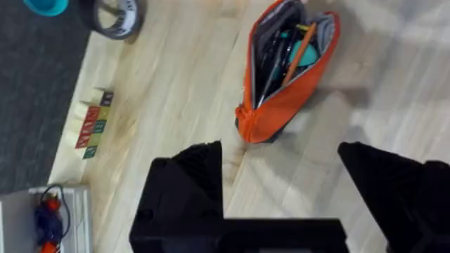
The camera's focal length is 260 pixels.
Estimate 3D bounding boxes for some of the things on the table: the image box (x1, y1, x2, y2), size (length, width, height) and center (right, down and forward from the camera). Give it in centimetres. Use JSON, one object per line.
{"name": "colorful letter block", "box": [85, 105, 100, 122], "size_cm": [3.2, 1.1, 5.1], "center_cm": [-25.5, -2.5, 51.8]}
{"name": "colorful letter block", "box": [80, 121, 95, 135], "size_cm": [2.7, 1.0, 5.2], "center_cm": [-26.6, 0.3, 52.1]}
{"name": "colorful letter block", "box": [75, 134, 91, 148], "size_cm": [2.7, 0.9, 5.2], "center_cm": [-27.7, 2.7, 52.4]}
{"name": "colorful letter block", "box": [100, 91, 113, 107], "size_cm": [2.9, 0.9, 2.2], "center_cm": [-24.2, -5.7, 52.8]}
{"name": "colorful letter block", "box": [98, 106, 110, 120], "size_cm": [2.6, 0.8, 2.2], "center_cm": [-25.0, -2.8, 53.1]}
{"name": "colorful letter block", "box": [93, 120, 106, 134], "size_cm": [2.9, 1.1, 2.1], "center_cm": [-26.0, 0.0, 53.5]}
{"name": "colorful letter block", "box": [87, 134, 101, 146], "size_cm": [2.7, 0.9, 2.4], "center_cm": [-27.2, 2.7, 53.8]}

